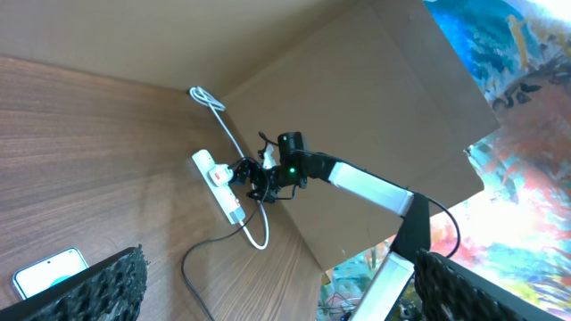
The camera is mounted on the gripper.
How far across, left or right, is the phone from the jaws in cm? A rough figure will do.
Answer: left by 26 cm
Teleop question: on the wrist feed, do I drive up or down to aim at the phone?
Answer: down
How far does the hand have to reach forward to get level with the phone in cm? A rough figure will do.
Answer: 15 cm
